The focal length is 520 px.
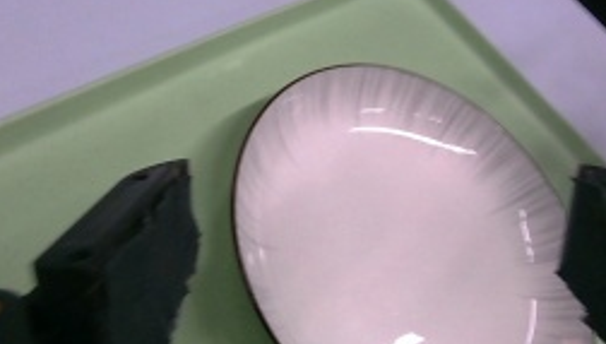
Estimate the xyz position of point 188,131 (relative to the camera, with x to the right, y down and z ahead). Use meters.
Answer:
(-0.050, -0.018, 0.235)

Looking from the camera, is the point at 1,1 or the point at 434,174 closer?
the point at 1,1

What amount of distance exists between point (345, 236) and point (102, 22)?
0.495ft

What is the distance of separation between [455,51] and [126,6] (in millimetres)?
215

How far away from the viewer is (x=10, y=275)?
179 mm

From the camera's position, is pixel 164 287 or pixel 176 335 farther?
pixel 176 335

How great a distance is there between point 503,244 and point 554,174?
0.299 feet

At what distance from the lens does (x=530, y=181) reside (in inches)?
10.75

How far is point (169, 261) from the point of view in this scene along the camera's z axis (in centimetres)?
9.0

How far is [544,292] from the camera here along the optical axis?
0.834 ft

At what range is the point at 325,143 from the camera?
24.9 cm

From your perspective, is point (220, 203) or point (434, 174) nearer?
point (220, 203)

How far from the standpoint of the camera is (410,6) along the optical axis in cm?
36.2

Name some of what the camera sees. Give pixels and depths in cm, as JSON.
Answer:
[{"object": "plate", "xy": [412, 261], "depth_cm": 24.4}, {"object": "tray", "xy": [3, 215], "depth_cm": 18.7}]

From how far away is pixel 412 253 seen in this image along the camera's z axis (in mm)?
246

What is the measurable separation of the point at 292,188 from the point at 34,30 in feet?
0.432

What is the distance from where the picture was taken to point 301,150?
239 mm

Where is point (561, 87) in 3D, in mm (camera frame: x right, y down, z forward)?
(201, -66, 395)
